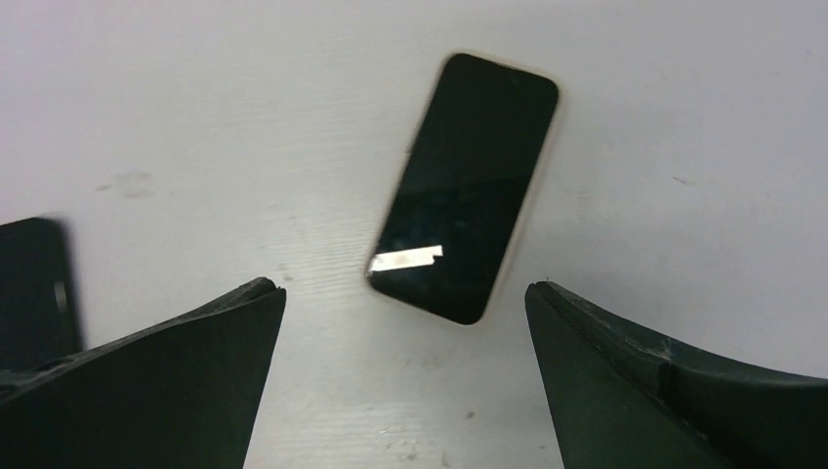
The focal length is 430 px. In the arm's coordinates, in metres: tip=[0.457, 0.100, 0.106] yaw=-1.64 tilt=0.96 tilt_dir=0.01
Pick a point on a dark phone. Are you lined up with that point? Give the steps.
Dark phone: at (38, 317)
Spot straight below the gripper: (421, 280)
Offset right in the picture ≈ -0.241 m
Offset up in the picture ≈ -0.025 m
Picture right, in the arm's axes = (cos(yaw), sin(yaw)) = (cos(-1.64), sin(-1.64)) = (-0.069, -0.998)
Picture up, in the arm's axes = (-sin(yaw), cos(yaw)) = (0.998, -0.069)
Move = offset right * picture right + offset up * picture up = -0.241 * (-0.069, -0.998) + (-0.025) * (0.998, -0.069) = (-0.008, 0.242) m
New position = tip + move = (0.457, 0.100) + (-0.008, 0.242) = (0.449, 0.342) m
Length of the move = sqrt((-0.008)^2 + 0.242^2) = 0.242 m
Lined up (within 0.02 m)? 0.242 >= 0.02, so no
